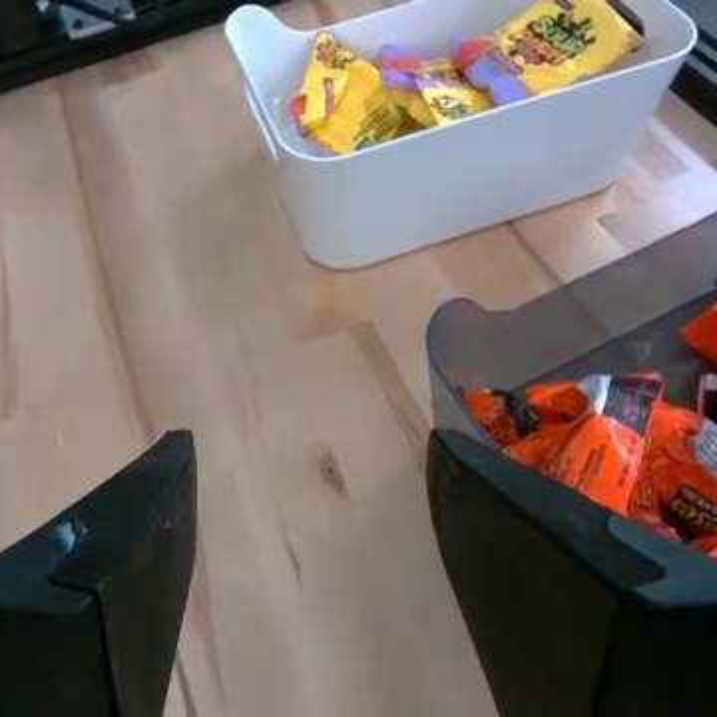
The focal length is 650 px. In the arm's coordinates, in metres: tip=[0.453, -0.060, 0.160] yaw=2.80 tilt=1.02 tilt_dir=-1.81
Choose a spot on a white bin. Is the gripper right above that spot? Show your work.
White bin: pixel (383, 200)
Going straight down, the gripper lands at: (368, 668)
Gap right in the image ~ 0.025 m
Gap up in the image ~ 0.182 m
Image right, in the arm's axes = (cos(yaw), sin(yaw)) = (cos(2.80), sin(2.80)) = (-0.942, 0.335)
Image up, in the arm's axes = (-sin(yaw), cos(yaw)) = (-0.335, -0.942)
Move = gap right * image right + gap up * image up = 0.025 * (-0.942, 0.335) + 0.182 * (-0.335, -0.942) = (-0.085, -0.163) m
Goal = tip + move = (0.453, -0.060) + (-0.085, -0.163) = (0.368, -0.223) m
Distance to move = sqrt((-0.085)**2 + (-0.163)**2) = 0.184 m
Lined up (within 0.02 m)? 0.184 >= 0.02, so no
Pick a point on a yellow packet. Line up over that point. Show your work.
Yellow packet: pixel (570, 38)
Going straight down, the gripper lands at: (368, 668)
Gap right in the image ~ 0.130 m
Gap up in the image ~ 0.276 m
Image right, in the arm's axes = (cos(yaw), sin(yaw)) = (cos(2.80), sin(2.80)) = (-0.942, 0.335)
Image up, in the arm's axes = (-sin(yaw), cos(yaw)) = (-0.335, -0.942)
Move = gap right * image right + gap up * image up = 0.130 * (-0.942, 0.335) + 0.276 * (-0.335, -0.942) = (-0.215, -0.216) m
Goal = tip + move = (0.453, -0.060) + (-0.215, -0.216) = (0.238, -0.276) m
Distance to move = sqrt((-0.215)**2 + (-0.216)**2) = 0.305 m
Lined up to begin with (within 0.02 m)? 0.305 >= 0.02, so no
